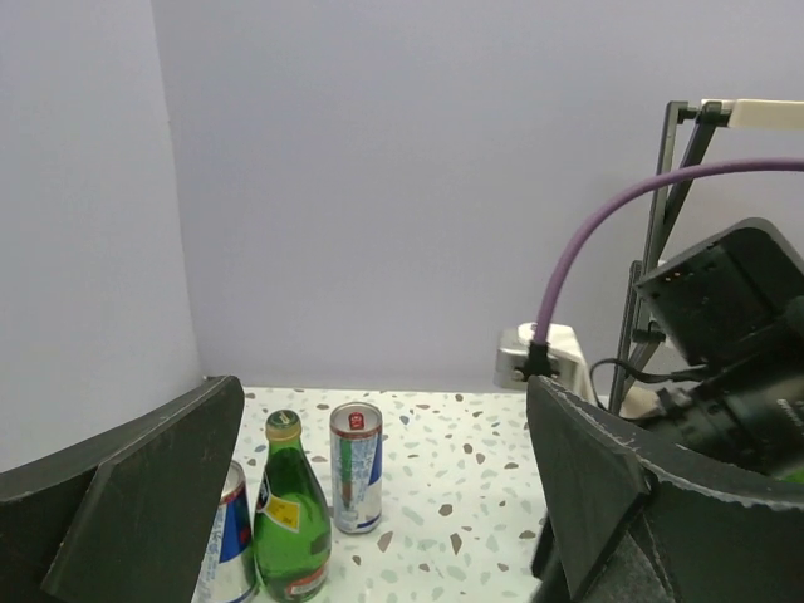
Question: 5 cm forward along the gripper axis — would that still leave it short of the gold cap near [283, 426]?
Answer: yep

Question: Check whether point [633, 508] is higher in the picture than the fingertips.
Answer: Nope.

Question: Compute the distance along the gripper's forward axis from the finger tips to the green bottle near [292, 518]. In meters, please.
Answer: It's 0.057 m.

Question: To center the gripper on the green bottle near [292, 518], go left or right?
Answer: It's left for the green bottle near [292, 518].

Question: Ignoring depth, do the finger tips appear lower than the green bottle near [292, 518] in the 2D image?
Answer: Nope.

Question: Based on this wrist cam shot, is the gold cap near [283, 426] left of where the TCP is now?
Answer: yep

